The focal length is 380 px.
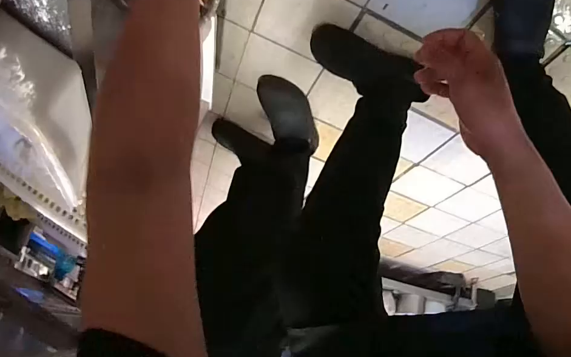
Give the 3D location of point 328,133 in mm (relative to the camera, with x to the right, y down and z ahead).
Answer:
(126, -131, 1089)

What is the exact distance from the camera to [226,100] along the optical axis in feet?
3.70

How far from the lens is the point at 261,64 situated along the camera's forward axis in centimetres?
93.6

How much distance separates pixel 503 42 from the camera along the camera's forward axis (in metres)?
0.59

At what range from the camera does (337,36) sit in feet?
2.54

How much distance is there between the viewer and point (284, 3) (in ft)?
2.48

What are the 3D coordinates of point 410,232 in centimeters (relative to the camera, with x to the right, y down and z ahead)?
(52.5, 24.4, 153.8)

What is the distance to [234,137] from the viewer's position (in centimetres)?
119.0

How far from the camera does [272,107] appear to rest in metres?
1.03

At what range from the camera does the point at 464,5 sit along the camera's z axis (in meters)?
0.61

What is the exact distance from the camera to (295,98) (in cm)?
100.8

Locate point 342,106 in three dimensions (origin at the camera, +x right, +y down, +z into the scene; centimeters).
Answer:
(15.3, -19.3, 98.8)
